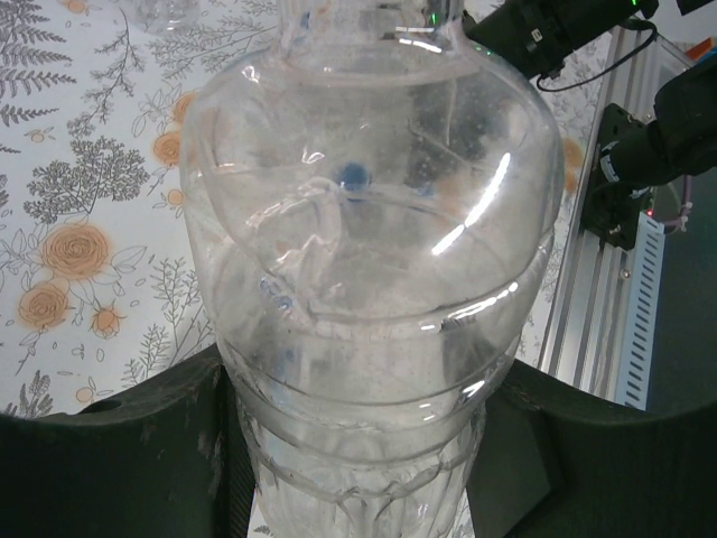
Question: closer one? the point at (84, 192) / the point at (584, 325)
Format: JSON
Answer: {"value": "point at (84, 192)"}

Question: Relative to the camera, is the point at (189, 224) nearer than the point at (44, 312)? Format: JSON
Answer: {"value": false}

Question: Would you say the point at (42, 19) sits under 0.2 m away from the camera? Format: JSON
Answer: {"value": false}

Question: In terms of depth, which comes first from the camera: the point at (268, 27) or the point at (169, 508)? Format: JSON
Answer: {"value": "point at (169, 508)"}

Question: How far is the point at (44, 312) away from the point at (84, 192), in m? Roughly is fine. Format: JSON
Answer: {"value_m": 0.09}

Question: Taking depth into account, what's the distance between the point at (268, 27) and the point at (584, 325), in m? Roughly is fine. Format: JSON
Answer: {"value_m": 0.43}

